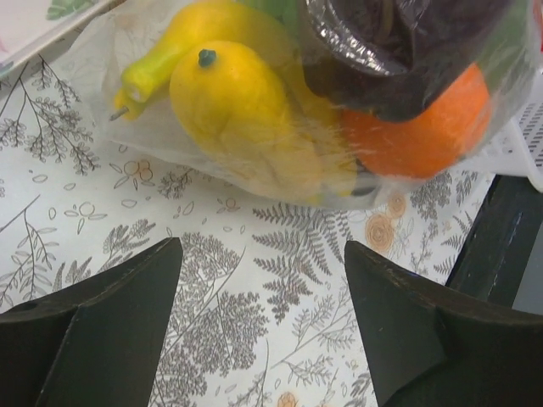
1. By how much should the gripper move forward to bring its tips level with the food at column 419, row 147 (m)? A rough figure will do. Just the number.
0.04
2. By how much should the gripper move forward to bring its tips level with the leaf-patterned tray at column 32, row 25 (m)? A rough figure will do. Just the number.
0.12
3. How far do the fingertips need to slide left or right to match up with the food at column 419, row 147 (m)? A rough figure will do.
right: 0.08
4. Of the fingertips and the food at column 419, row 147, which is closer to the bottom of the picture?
the fingertips
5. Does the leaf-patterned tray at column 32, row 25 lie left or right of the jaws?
left
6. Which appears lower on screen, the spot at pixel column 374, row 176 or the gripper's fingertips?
the gripper's fingertips
